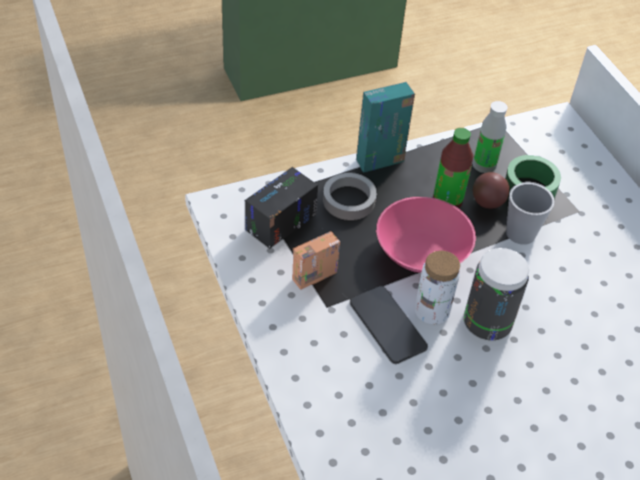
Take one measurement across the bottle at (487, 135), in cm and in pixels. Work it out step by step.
Real size ~ 4.6 cm
Edge pixels: (479, 133), (503, 140)
Size in pixels = sqrt((503 - 479)**2 + (140 - 133)**2) = 25 px
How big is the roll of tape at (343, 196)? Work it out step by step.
Real size ~ 9.6 cm
Edge pixels: (323, 196), (375, 196)
Size in pixels = 375 - 323 = 52 px
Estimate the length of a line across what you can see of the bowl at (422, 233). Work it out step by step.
Real size ~ 16.7 cm
Edge pixels: (380, 243), (470, 222)
Size in pixels = sqrt((470 - 380)**2 + (243 - 222)**2) = 92 px
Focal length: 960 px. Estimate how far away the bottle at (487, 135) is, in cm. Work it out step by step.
Depth = focal length * real size / size in pixels = 960 * 4.6 / 25 = 176.6 cm
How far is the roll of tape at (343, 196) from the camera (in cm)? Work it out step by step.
Depth = focal length * real size / size in pixels = 960 * 9.6 / 52 = 177.2 cm
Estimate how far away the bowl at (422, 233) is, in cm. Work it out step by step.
Depth = focal length * real size / size in pixels = 960 * 16.7 / 92 = 174.3 cm
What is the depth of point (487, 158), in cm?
183.1
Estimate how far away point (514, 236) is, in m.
1.733
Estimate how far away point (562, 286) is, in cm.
168.3
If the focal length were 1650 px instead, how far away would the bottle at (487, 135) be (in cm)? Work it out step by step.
Depth = focal length * real size / size in pixels = 1650 * 4.6 / 25 = 303.6 cm
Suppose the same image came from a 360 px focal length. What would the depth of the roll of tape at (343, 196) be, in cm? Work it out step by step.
Depth = focal length * real size / size in pixels = 360 * 9.6 / 52 = 66.5 cm
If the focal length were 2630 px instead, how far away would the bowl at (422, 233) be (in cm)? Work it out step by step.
Depth = focal length * real size / size in pixels = 2630 * 16.7 / 92 = 477.4 cm
